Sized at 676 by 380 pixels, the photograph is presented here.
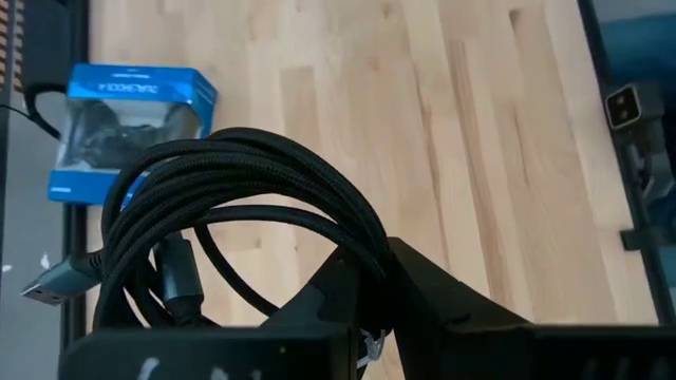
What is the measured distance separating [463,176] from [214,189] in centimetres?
40.0

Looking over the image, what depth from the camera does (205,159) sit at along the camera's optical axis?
0.09m

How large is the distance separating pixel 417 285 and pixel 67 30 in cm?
68.9

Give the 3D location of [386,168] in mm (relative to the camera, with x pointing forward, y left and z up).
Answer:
(456, -60, 33)

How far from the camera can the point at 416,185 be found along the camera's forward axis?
1.469 ft

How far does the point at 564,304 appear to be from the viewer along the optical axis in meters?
0.41

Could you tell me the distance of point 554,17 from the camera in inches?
18.30

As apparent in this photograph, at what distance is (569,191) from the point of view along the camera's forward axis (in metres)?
0.43

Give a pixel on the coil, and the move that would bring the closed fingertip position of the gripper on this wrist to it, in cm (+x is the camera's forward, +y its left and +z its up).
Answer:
[354,245], offset (-1.9, 0.7, 0.5)

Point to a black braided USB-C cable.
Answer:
(227, 195)

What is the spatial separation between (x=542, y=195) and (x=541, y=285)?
0.364ft

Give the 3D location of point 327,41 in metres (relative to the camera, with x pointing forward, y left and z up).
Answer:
(0.492, 0.019, 0.219)

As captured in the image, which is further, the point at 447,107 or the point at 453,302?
the point at 447,107

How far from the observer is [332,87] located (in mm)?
481

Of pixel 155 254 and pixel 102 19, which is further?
pixel 102 19

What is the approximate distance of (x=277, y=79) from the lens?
1.613 ft

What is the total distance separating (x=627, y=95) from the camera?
0.40 meters

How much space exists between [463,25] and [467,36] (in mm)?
17

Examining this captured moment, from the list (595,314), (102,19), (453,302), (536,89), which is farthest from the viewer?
(102,19)
